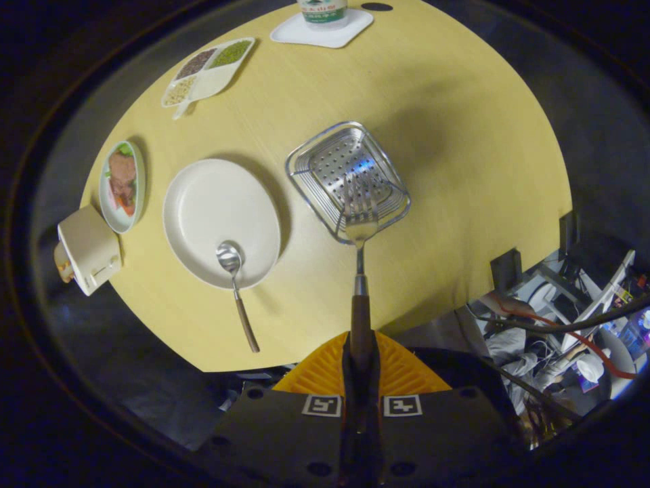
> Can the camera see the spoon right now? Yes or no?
Yes
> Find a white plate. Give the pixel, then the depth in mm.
(212, 203), 296 millimetres
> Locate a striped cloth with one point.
Can't see any striped cloth
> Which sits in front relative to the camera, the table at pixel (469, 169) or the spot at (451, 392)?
The spot at (451, 392)
